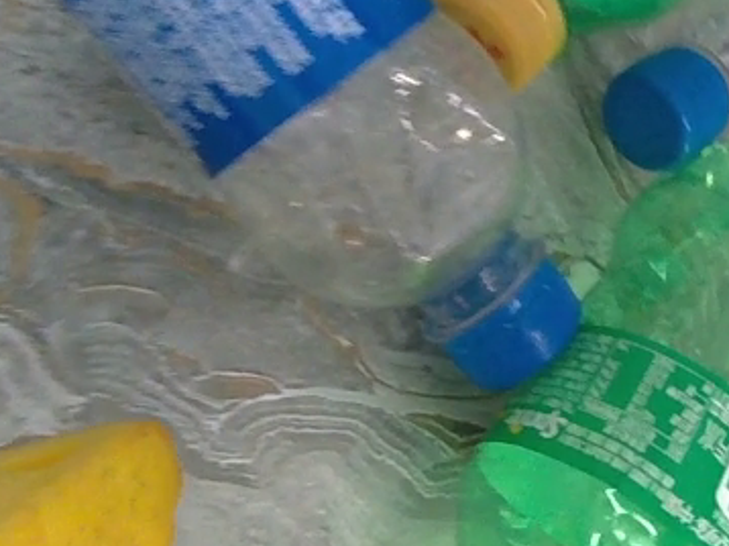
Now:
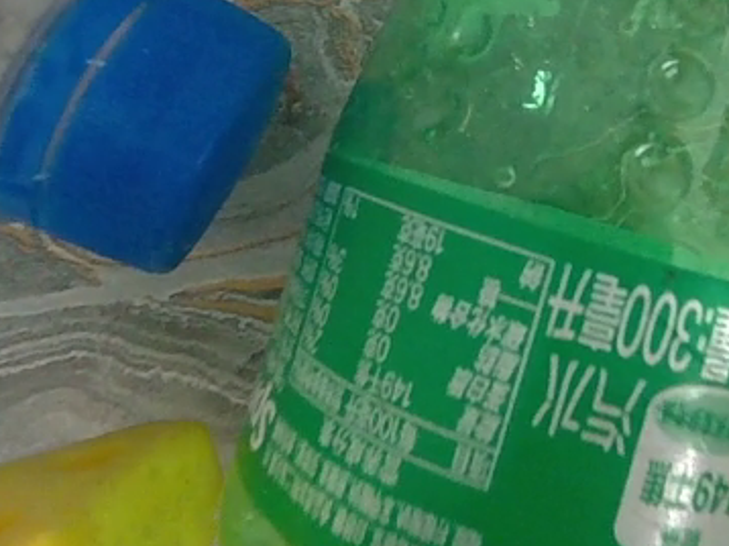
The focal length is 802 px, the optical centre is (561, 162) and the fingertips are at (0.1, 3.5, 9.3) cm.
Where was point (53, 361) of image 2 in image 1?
[334, 432]
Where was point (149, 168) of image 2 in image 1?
[533, 347]
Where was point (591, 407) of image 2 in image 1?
[718, 443]
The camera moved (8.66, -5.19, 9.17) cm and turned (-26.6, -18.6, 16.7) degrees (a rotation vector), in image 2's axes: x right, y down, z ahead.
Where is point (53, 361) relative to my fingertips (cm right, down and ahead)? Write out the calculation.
Match in image 1: (334, 432)
Lens distortion: small
Without the rotation = (334, 432) rotated by (26.6, 18.6, -16.7) degrees = (633, 62)
Disparity in x = 633 - 53 = 580 px
Pixels from centre = 633 - 561 = 72 px
Depth = (focal length × move right - pixels from centre × move ahead) / disparity = (802 × 8.66 - 72 × 9.17) / 580 = (6945.32 - 660.24) / 580 = 6285.08 / 580 = 10.8 cm
Right of the camera = (x - centre x) × depth / focal length = (53 - 561) × 10.8 / 802 = -6.8 cm
Down from the camera = (y - centre y) × depth / focal length = (361 - 162) × 10.8 / 802 = 2.7 cm
From the fingertips = (right, down, depth) - fingertips = (-6.8, 2.7, 10.8) - (0.1, 3.5, 9.3) = (-6.9, -0.8, 1.5) cm
Would the fingertips close on that exact spot? no
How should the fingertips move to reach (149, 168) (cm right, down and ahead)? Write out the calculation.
Match in image 1: (533, 347)
Lens distortion: small
Without the rotation = (533, 347) rotated by (26.6, 18.6, -16.7) degrees = (803, -71)
Disparity in x = 803 - 149 = 654 px
Pixels from centre = 803 - 561 = 242 px
Depth = (focal length × move right - pixels from centre × move ahead) / disparity = (802 × 8.66 - 242 × 9.17) / 654 = (6945.32 - 2219.14) / 654 = 4726.18 / 654 = 7.2 cm
Right of the camera = (x - centre x) × depth / focal length = (149 - 561) × 7.2 / 802 = -3.7 cm
Down from the camera = (y - centre y) × depth / focal length = (168 - 162) × 7.2 / 802 = 0.1 cm
From the fingertips = (right, down, depth) - fingertips = (-3.7, 0.1, 7.2) - (0.1, 3.5, 9.3) = (-3.8, -3.4, -2.1) cm
Would the fingertips close on that exact spot? no
